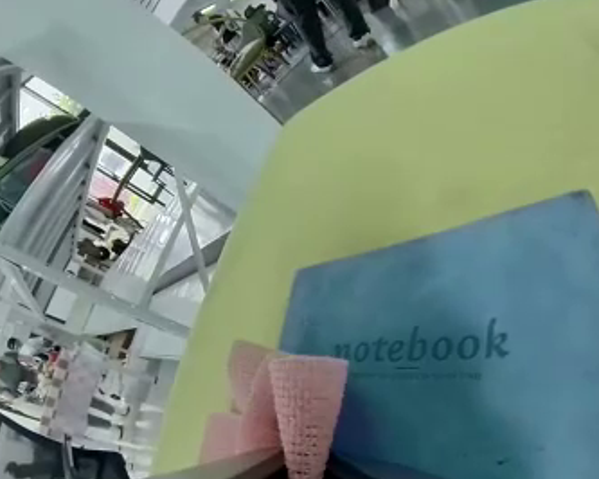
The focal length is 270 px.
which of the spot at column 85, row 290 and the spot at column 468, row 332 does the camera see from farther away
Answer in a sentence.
Checking the spot at column 85, row 290 against the spot at column 468, row 332, the farther from the camera turns out to be the spot at column 85, row 290.

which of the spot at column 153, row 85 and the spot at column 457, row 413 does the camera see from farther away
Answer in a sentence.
Checking the spot at column 153, row 85 against the spot at column 457, row 413, the farther from the camera turns out to be the spot at column 153, row 85.

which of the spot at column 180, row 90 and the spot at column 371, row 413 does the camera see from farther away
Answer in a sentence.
Checking the spot at column 180, row 90 against the spot at column 371, row 413, the farther from the camera turns out to be the spot at column 180, row 90.

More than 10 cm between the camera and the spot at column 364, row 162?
yes

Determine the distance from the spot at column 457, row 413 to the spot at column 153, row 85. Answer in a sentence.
The real-world distance between the spot at column 457, row 413 and the spot at column 153, row 85 is approximately 88.4 cm.

